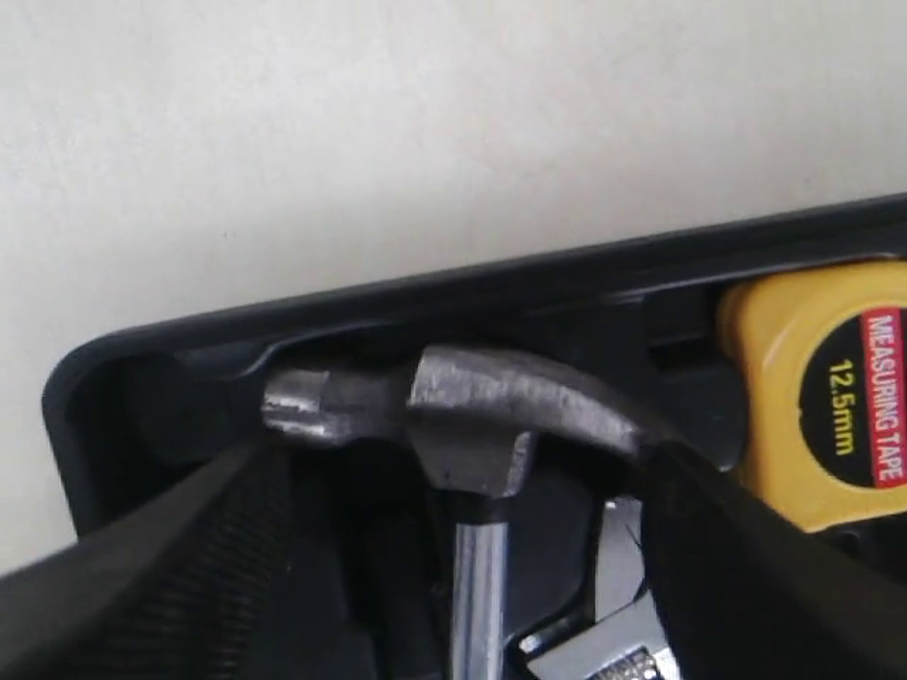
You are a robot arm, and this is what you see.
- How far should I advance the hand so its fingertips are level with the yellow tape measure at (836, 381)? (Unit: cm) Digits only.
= 3.8
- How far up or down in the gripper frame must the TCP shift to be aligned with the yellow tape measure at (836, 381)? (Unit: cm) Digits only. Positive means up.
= +0.5
